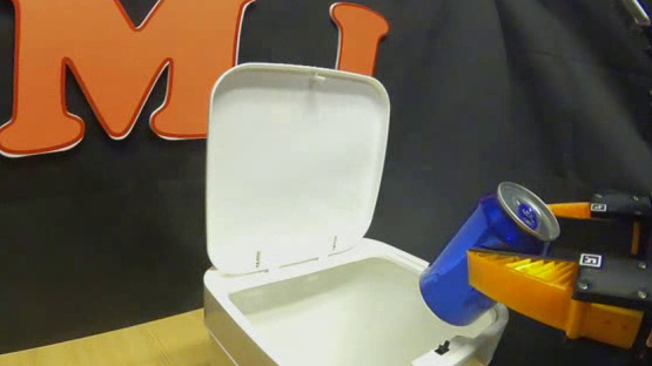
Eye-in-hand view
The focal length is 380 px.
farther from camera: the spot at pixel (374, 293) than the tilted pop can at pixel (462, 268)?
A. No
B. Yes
B. Yes
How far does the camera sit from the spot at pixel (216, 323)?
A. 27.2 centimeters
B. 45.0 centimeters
A. 27.2 centimeters
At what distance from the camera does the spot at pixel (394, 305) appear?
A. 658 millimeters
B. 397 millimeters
B. 397 millimeters
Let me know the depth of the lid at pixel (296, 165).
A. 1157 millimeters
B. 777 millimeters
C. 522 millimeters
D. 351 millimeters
D. 351 millimeters
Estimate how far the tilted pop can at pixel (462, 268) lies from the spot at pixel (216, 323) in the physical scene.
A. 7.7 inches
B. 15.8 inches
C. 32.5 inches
A. 7.7 inches
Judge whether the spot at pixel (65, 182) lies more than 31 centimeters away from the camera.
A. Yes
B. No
A. Yes
